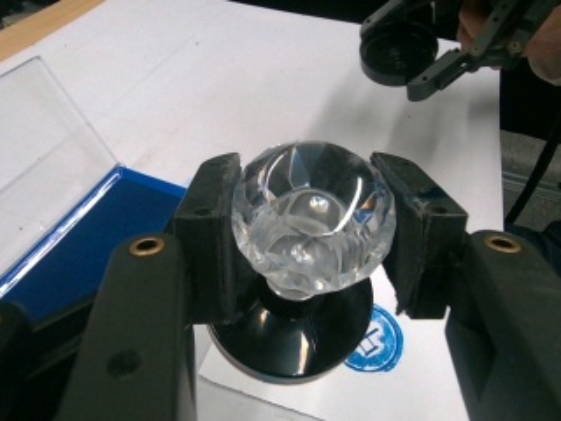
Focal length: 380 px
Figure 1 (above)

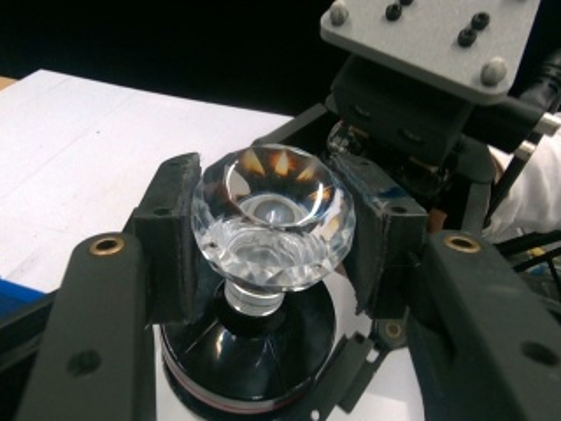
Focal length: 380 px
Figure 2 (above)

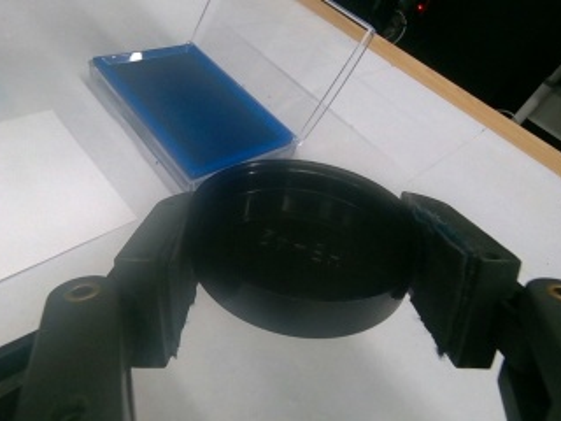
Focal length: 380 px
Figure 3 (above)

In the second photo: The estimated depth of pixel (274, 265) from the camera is 8.4 centimetres.
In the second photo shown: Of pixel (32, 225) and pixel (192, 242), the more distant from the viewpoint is pixel (32, 225).
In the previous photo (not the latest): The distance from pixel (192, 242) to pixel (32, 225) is 26.9 centimetres.
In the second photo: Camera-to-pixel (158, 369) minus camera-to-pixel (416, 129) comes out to 9.2 centimetres.
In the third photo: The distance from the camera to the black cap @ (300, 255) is 8.2 centimetres.
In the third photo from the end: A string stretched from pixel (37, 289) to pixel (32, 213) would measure 7.9 centimetres.
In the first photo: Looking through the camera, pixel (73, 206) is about 25.0 centimetres away.
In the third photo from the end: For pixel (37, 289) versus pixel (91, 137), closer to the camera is pixel (37, 289).
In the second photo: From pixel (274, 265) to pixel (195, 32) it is 79.8 centimetres.
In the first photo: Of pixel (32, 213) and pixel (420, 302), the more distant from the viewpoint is pixel (32, 213).
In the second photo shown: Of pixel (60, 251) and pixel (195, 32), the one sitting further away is pixel (195, 32).
